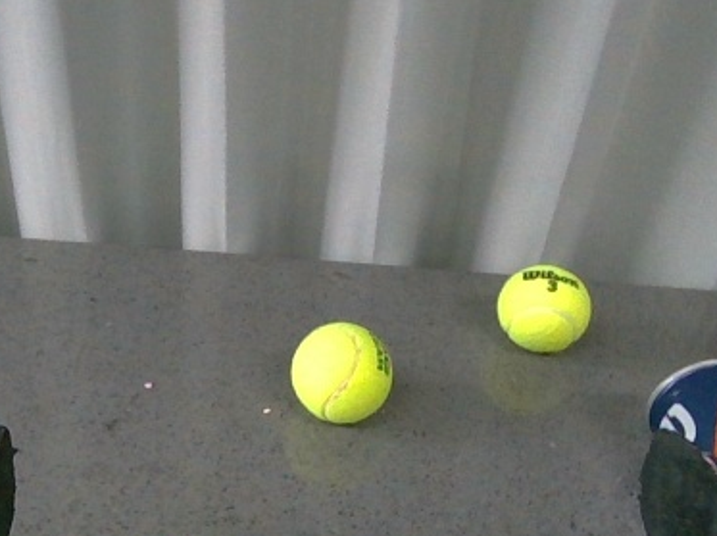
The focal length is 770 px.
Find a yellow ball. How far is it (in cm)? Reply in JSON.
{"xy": [544, 306], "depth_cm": 58.0}
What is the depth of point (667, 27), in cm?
60.1
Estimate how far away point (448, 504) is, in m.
0.461
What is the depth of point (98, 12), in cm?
62.5
